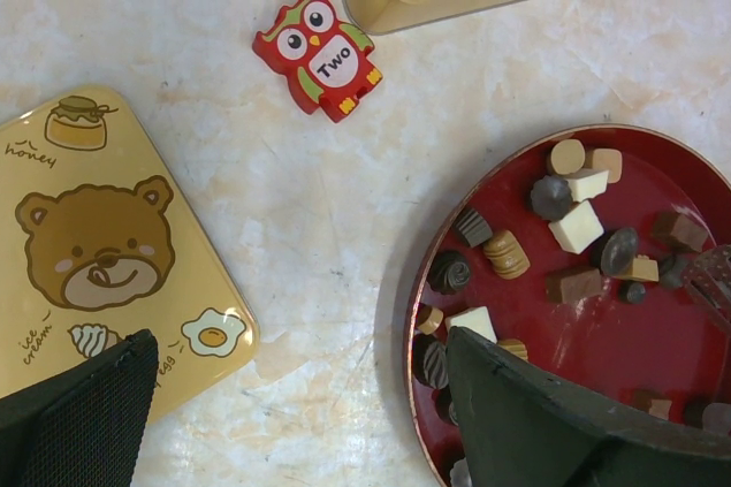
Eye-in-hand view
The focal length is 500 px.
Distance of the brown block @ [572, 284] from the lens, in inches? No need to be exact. The depth is 13 inches.
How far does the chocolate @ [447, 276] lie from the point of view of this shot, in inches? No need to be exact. Roughly 13 inches from the viewpoint.
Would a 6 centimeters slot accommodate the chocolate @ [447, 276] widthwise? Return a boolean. True
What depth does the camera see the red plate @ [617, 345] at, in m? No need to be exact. Estimated at 0.37 meters.
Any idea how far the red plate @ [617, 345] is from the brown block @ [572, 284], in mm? Just about 76 millimeters.
